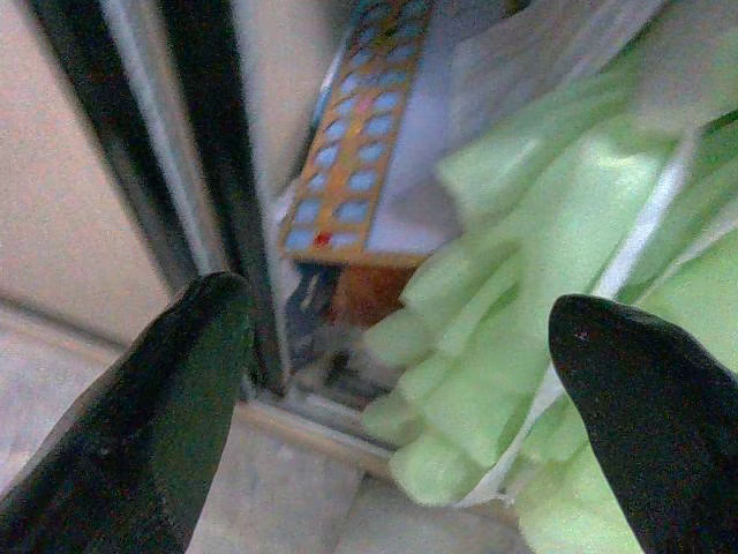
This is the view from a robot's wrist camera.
Q1. The surface at (151, 171) vs the surface at (14, 462): is the first one farther from the camera? Yes or no?
A1. no

Q2. The surface at (645, 511) vs the surface at (334, 509): is the first one farther from the camera? Yes or no?
A2. no

Q3. The surface at (383, 79) vs the surface at (262, 489): is the first one farther from the camera? Yes or no?
A3. no

Q4. Depth estimate for the surface at (347, 89), please. Give it in cm.
A4. 55.3 centimetres

